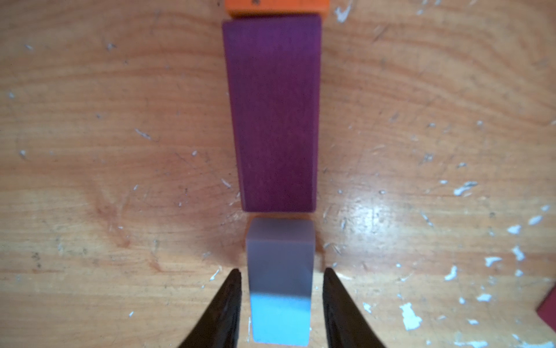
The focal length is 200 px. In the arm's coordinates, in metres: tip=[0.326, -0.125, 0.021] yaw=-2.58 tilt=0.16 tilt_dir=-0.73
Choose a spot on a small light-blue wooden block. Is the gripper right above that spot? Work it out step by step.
Small light-blue wooden block: pixel (279, 256)
Spot straight below the gripper: (281, 278)
Offset right in the picture: about 0.000 m
Offset up in the picture: about 0.020 m
Picture right, in the arm's axes = (cos(yaw), sin(yaw)) = (cos(-2.58), sin(-2.58)) = (-0.846, -0.533)
Picture up, in the arm's axes = (-sin(yaw), cos(yaw)) = (0.533, -0.846)
Move = offset right * picture right + offset up * picture up = 0.000 * (-0.846, -0.533) + 0.020 * (0.533, -0.846) = (0.011, -0.017) m
New position = tip + move = (0.326, -0.125) + (0.011, -0.017) = (0.337, -0.142) m
Distance to move = sqrt(0.011^2 + (-0.017)^2) = 0.02025 m
Lined up (within 0.02 m)? 0.02025 >= 0.02, so no
